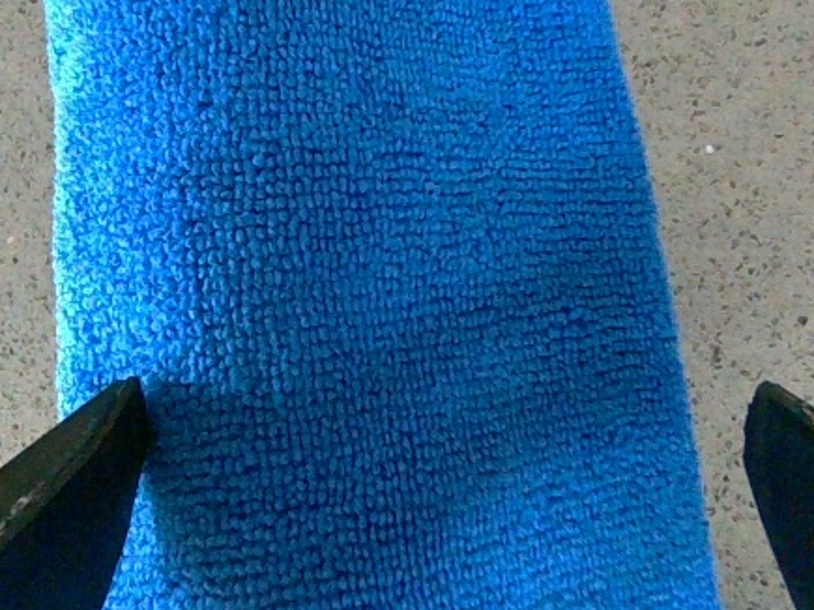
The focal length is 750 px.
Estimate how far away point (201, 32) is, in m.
0.10
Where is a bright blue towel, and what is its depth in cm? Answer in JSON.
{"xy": [356, 204], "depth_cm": 10.6}
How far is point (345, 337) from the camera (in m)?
0.10
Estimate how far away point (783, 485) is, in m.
0.09
